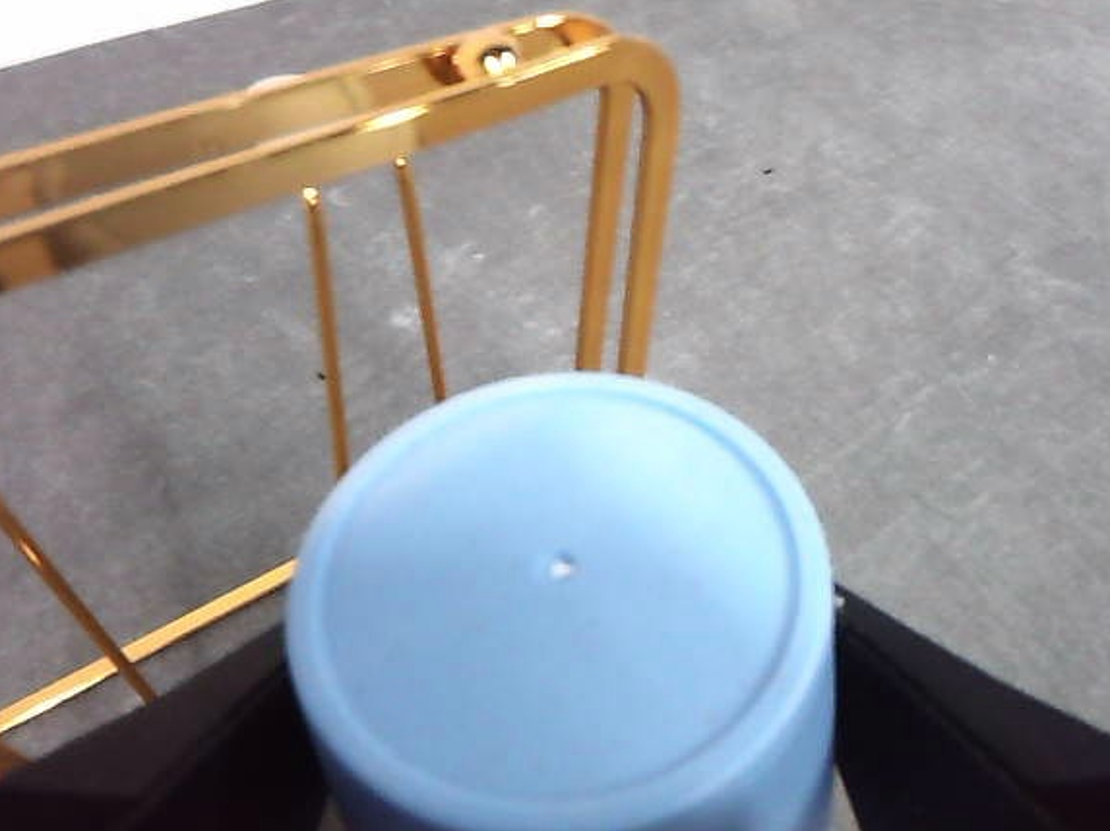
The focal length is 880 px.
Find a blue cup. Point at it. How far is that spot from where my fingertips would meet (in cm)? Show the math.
Where the fingertips would meet: at (583, 608), depth ≈ 13.3 cm
Blue cup: at (558, 624), depth ≈ 8.5 cm
Ahead = object depth - fingertip depth = 8.5 - 13.3 = -4.8 cm
Right of the fingertips ≈ -0.2 cm
Down from the fingertips ≈ -0.8 cm
Straight-line distance = sqrt(ahead^2 + right^2 + down^2) = sqrt((-4.8)^2 + (-0.2)^2 + (-0.8)^2) = 4.9 cm
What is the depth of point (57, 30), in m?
0.45
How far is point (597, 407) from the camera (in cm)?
10.3
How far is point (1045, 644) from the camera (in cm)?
25.9
